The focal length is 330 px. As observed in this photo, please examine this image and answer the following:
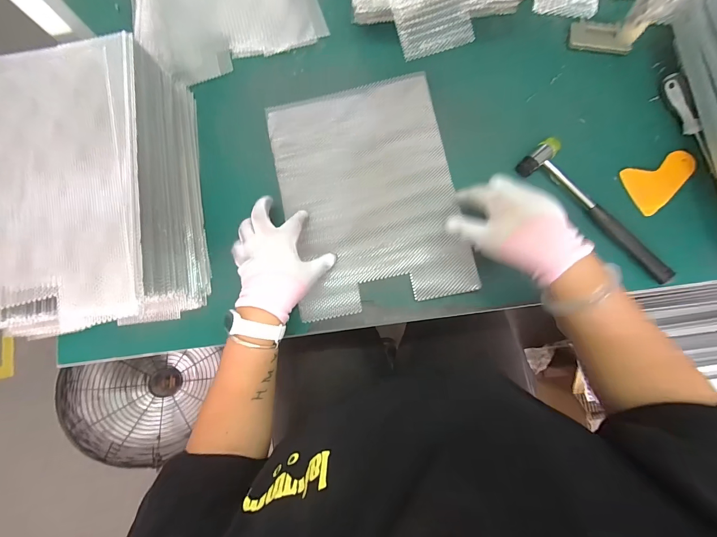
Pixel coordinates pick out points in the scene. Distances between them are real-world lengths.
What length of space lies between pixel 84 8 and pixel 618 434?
0.91m

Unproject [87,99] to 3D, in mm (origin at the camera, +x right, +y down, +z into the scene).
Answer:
(-323, -203, 381)

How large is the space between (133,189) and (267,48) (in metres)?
0.32

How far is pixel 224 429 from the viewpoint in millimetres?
361

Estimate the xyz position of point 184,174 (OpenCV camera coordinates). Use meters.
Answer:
(-0.257, -0.139, 0.477)

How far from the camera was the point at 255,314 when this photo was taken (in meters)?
0.38

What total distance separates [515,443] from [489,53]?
534mm

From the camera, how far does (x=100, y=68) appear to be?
38.4 cm

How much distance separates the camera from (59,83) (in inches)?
14.98

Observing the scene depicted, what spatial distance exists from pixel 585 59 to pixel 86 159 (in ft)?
2.28

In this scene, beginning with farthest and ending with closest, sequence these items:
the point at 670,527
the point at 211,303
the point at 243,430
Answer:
the point at 211,303
the point at 243,430
the point at 670,527

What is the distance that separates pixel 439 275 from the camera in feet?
1.53

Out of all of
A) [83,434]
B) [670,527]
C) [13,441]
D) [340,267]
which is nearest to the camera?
[670,527]

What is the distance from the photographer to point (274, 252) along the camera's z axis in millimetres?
415

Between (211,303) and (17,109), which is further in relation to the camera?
(211,303)

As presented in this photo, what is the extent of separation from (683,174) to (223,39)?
2.325 ft

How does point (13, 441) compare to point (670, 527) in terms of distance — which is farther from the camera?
point (13, 441)

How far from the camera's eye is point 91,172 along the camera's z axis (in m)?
0.37

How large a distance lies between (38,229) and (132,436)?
2.309ft

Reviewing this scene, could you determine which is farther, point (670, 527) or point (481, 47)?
point (481, 47)

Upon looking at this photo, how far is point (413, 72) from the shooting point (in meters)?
0.51

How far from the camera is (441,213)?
0.47m

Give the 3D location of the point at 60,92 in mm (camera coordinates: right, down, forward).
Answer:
(-358, -212, 381)
